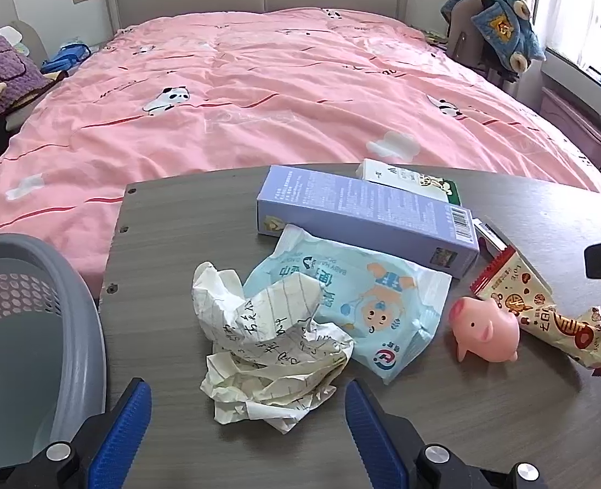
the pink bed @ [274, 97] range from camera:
55 centimetres
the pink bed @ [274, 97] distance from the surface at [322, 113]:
10 centimetres
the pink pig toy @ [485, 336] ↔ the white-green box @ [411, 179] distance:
13 centimetres
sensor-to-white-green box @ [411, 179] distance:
25 centimetres
